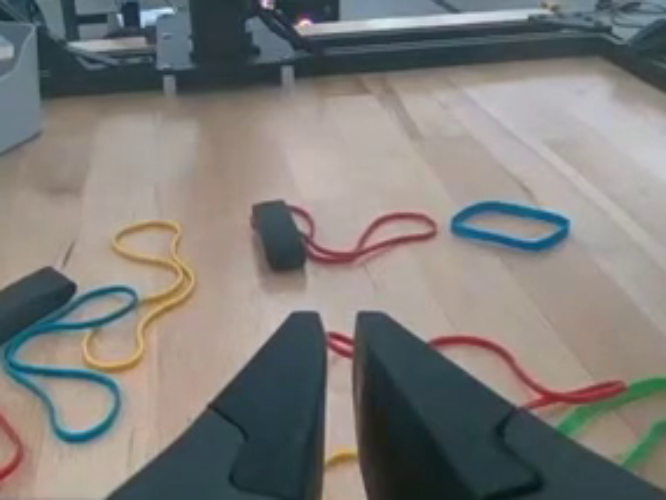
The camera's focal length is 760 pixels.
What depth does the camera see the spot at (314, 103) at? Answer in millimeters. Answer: About 645mm from the camera.
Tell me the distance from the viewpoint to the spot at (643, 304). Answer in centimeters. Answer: The camera is 39.1cm from the spot at (643, 304).
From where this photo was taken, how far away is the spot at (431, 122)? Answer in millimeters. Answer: Around 606mm.
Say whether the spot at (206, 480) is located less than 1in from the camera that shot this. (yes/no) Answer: no
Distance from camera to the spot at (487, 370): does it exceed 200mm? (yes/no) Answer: yes
